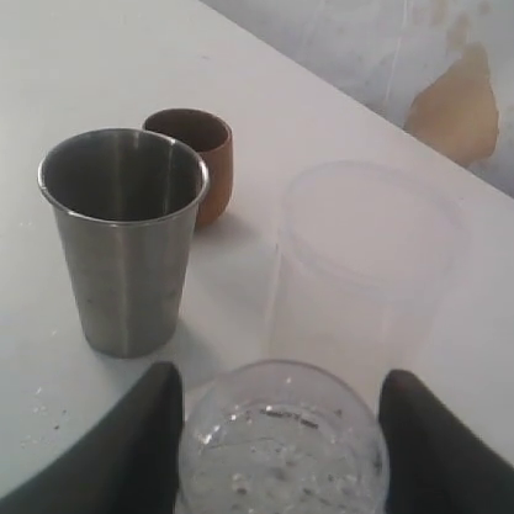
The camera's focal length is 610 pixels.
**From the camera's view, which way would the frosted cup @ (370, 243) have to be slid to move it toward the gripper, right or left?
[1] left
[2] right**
[1] left

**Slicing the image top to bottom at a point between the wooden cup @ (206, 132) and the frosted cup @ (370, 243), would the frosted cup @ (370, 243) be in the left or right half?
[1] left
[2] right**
[2] right

